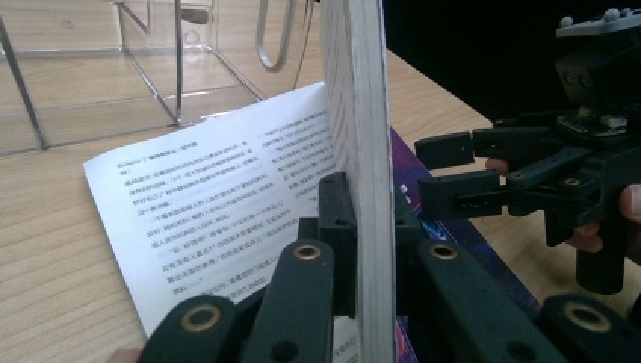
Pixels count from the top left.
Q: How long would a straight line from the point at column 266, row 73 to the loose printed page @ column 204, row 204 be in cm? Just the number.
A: 16.2
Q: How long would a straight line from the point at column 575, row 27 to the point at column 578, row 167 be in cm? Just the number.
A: 7.7
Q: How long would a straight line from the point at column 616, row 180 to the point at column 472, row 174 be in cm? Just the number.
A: 6.4
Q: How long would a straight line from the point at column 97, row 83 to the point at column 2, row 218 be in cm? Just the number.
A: 13.2
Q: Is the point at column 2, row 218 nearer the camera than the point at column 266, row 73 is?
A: Yes.
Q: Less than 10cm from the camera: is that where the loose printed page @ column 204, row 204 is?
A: No.
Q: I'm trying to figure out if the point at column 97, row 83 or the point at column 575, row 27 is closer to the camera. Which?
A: point at column 575, row 27
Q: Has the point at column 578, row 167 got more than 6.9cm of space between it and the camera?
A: Yes.
